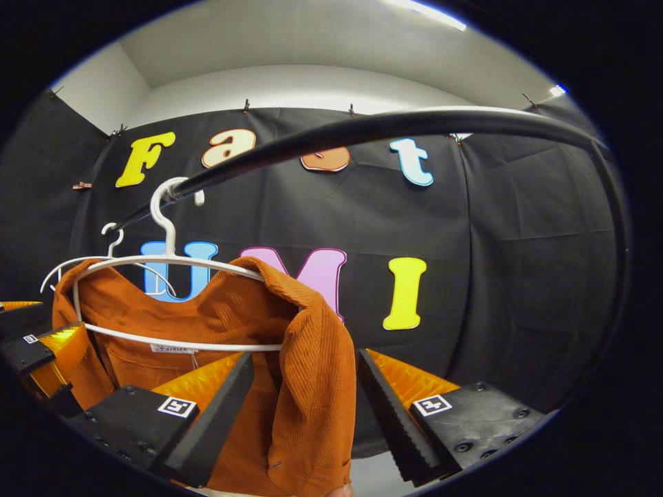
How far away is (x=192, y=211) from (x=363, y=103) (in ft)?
3.771

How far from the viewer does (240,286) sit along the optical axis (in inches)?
7.40

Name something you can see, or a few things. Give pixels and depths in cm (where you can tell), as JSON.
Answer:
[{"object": "hanger", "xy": [168, 258]}, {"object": "shirt", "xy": [318, 345], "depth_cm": 16.0}, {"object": "rail", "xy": [385, 128], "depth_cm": 9.5}]

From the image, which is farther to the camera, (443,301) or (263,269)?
(443,301)

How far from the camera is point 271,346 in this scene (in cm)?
18.2

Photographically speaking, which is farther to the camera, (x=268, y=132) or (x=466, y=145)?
(x=466, y=145)

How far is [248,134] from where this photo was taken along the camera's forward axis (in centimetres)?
74.0

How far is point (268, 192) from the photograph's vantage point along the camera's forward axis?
0.696 metres

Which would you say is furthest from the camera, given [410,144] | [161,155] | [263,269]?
[410,144]

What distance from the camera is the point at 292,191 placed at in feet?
2.350

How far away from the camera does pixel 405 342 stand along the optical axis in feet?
2.206

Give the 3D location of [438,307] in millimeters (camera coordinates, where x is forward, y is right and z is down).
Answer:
(726, 404, 241)

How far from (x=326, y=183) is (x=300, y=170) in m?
0.108

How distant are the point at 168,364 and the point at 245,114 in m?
1.041

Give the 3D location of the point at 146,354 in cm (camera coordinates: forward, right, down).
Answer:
(14.4, -18.9, 12.7)

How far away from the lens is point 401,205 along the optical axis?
2.607 feet

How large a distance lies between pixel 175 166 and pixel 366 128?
86.4 cm

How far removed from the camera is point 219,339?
178 millimetres
